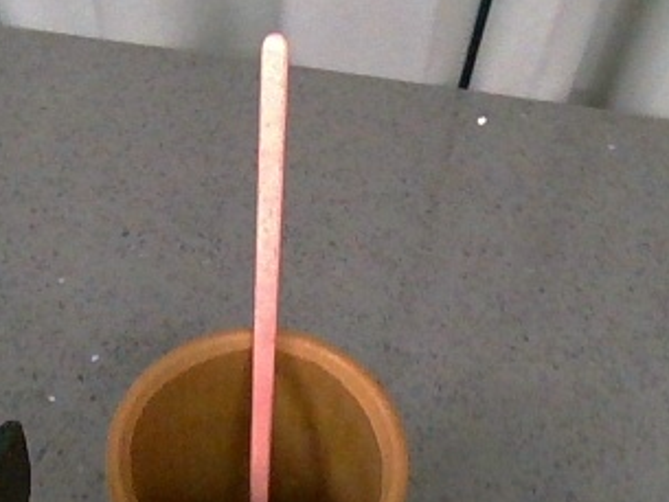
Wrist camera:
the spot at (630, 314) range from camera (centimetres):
45.0
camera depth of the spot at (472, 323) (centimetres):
43.4
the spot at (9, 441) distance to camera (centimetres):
9.4
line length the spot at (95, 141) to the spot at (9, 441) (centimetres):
42.9
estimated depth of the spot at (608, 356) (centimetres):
42.8
